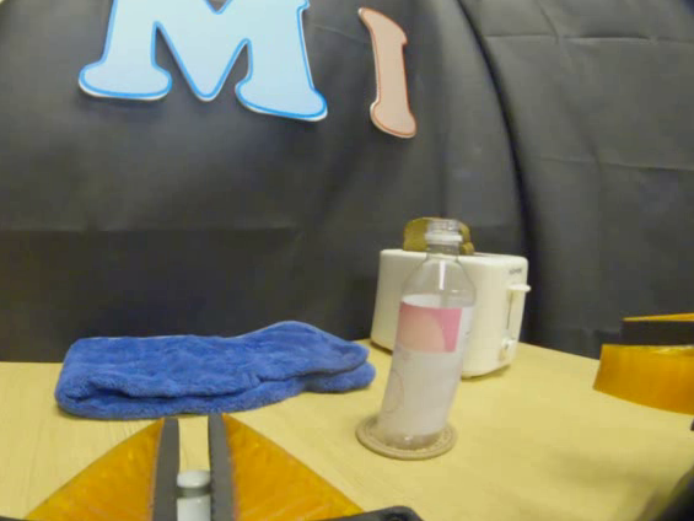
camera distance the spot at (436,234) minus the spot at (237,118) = -19.5cm
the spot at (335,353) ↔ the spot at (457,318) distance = 22.4cm
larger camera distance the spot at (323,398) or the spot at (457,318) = the spot at (323,398)
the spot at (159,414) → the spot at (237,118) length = 42.9cm
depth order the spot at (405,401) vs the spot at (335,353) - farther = the spot at (335,353)
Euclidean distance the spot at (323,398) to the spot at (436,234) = 23.1cm
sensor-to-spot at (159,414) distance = 29.4cm
